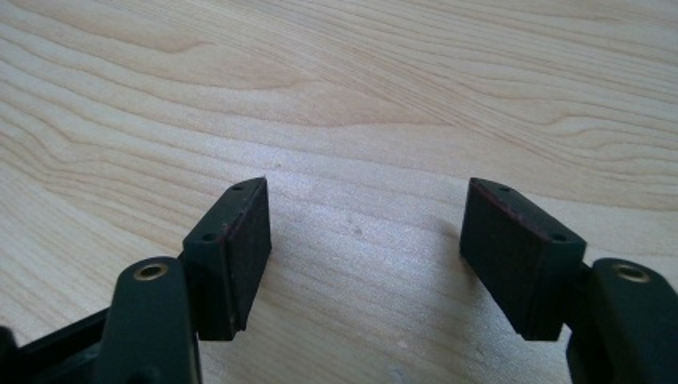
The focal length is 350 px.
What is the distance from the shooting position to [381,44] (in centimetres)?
15.1

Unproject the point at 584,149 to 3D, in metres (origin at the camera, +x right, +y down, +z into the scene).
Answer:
(0.091, -0.016, 0.125)

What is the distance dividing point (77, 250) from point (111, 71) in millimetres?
79

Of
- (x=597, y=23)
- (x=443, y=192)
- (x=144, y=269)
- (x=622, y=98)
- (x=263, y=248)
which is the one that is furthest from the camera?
(x=597, y=23)

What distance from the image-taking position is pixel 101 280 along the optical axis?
10.2 centimetres

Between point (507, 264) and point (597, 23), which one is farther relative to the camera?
point (597, 23)

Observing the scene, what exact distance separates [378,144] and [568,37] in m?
0.107

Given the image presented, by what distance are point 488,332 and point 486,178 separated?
0.051 metres

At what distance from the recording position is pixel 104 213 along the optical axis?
11.2 centimetres

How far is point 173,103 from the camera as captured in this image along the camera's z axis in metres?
0.135

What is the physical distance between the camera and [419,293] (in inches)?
3.95

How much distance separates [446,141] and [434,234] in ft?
0.123

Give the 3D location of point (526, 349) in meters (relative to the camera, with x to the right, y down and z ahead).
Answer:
(0.052, 0.043, 0.093)

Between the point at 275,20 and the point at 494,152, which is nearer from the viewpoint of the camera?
the point at 494,152

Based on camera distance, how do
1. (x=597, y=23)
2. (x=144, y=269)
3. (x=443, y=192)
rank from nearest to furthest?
(x=144, y=269), (x=443, y=192), (x=597, y=23)

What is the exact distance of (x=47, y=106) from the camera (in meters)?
0.134

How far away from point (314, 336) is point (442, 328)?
0.117 feet

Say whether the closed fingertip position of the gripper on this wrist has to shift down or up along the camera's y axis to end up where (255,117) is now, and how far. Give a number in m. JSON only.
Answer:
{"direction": "up", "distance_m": 0.032}

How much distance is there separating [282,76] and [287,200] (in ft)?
0.189

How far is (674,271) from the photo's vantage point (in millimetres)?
104

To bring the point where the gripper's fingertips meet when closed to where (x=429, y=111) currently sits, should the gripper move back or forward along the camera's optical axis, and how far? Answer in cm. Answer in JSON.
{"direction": "forward", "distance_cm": 2.3}

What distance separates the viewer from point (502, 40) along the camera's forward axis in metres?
0.153

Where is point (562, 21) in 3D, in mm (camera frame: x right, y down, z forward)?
(106, -80, 159)

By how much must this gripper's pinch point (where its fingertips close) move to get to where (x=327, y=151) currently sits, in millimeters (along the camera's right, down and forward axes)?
(-12, -18, 14)

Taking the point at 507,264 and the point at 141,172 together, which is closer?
the point at 507,264

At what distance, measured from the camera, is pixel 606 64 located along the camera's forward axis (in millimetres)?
146

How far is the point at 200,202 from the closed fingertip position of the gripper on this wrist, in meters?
0.054
